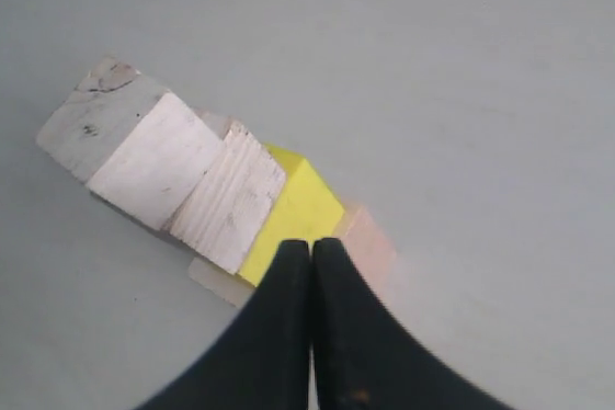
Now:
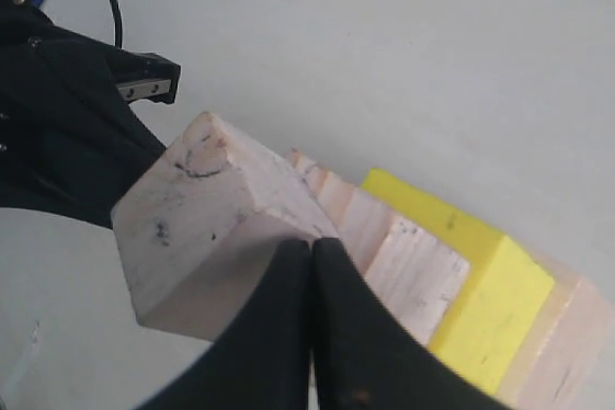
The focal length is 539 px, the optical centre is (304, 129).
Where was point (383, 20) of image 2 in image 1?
[226, 51]
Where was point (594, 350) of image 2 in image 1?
[375, 279]
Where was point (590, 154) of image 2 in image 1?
[377, 148]
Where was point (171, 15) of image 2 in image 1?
[15, 40]
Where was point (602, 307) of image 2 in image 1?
[378, 241]
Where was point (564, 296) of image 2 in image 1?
[350, 219]
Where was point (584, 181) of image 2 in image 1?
[373, 167]
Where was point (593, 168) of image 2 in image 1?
[379, 158]
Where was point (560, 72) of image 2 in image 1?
[358, 92]
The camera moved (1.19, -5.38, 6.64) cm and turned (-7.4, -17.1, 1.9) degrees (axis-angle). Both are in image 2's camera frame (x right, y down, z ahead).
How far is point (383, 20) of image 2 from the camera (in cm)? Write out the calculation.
In image 1: (226, 51)
Lens distortion: small
Corrected for the turn = (226, 51) rotated by (7.4, 17.1, -1.9) degrees = (385, -22)
Disparity in y = -22 - 20 = -42 px
Pixels from centre = -22 - 129 = -151 px
Depth = (focal length * move down - pixels from centre * move ahead) / disparity = (539 * (-5.38) - (-151) * 6.64) / (-42) = (-2899.82 - (-1002.64)) / (-42) = -1897.18 / (-42) = 45.2 cm
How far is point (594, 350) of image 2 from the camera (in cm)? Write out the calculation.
In image 1: (375, 279)
Lens distortion: small
Corrected for the turn = (375, 279) rotated by (7.4, 17.1, -1.9) degrees = (551, 210)
Disparity in y = 210 - 350 = -140 px
Pixels from centre = 210 - 129 = 81 px
Depth = (focal length * move down - pixels from centre * move ahead) / disparity = (539 * (-5.38) - 81 * 6.64) / (-140) = (-2899.82 - 537.84) / (-140) = -3437.66 / (-140) = 24.6 cm
